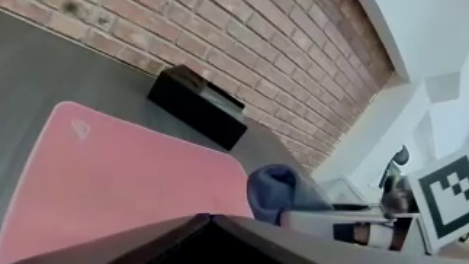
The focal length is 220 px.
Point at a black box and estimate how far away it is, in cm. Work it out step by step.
Location: (198, 105)
Edge pixels: (158, 77), (243, 132)
Size in the image = √((243 - 158)² + (132 - 77)²) = 101 px
Actual size ≈ 24.6 cm
Depth = focal length × actual size / size in the image = 220 × 24.6 / 101 = 53.6 cm
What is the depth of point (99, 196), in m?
0.234
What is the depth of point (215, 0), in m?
0.629
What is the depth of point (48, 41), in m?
0.472
